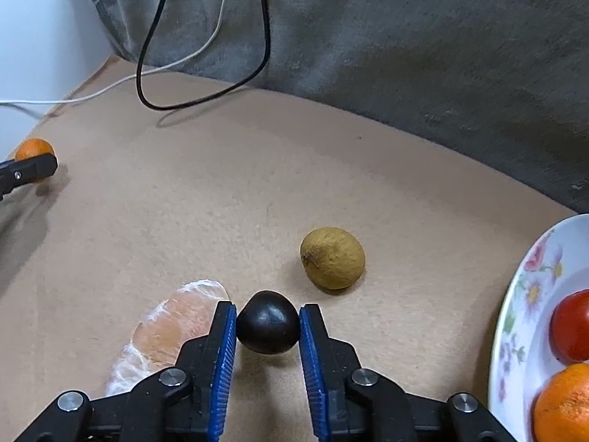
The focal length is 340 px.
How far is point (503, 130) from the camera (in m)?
0.156
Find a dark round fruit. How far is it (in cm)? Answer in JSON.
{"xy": [268, 318], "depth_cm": 11.5}
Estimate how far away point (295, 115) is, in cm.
23.3
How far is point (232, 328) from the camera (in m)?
0.110
